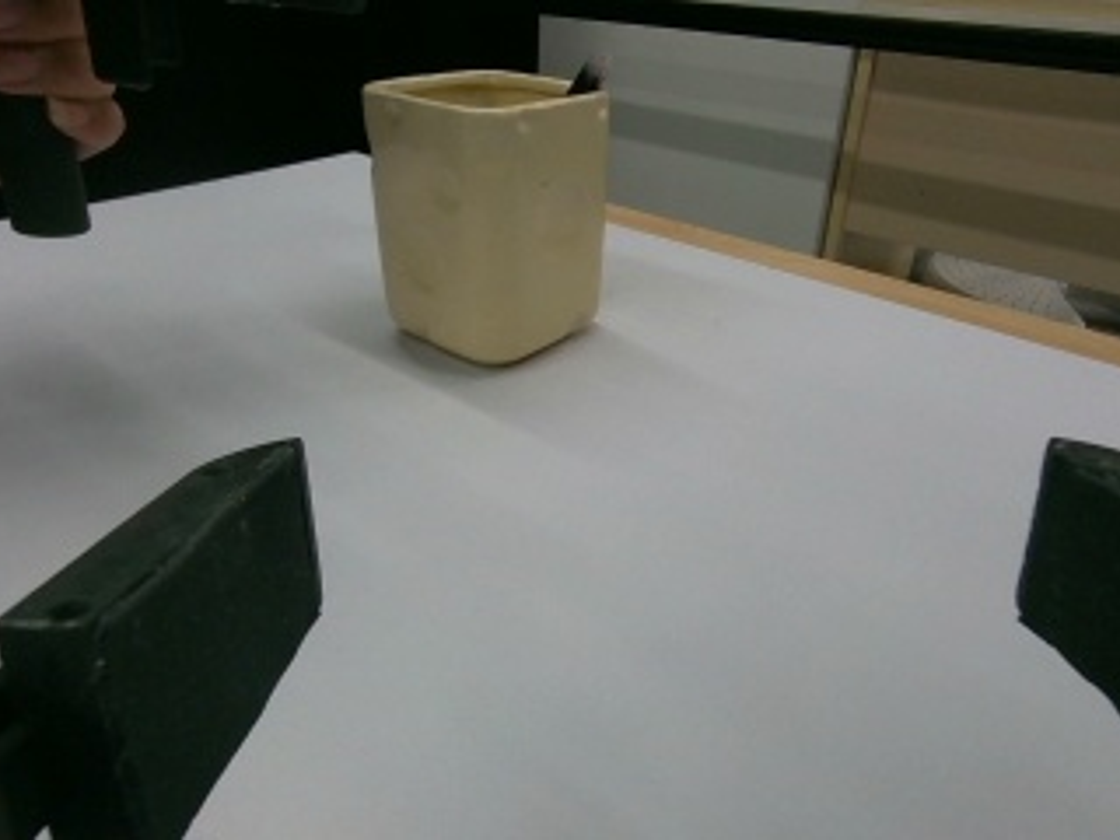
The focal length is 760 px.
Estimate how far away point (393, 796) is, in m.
0.167
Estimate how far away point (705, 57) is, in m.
1.491
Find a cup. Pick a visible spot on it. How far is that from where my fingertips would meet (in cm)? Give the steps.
Where the fingertips would meet: at (660, 463), depth: about 11.2 cm
Cup: at (484, 145), depth: about 27.8 cm
Forward = object depth - fingertip depth = 27.8 - 11.2 = 16.6 cm
Right of the fingertips: about -5.1 cm
Down from the fingertips: about -10.7 cm
Total distance = sqrt(forward^2 + right^2 + down^2) = sqrt(16.6^2 + (-5.1)^2 + (-10.7)^2) = 20.4 cm
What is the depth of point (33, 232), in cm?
26.6
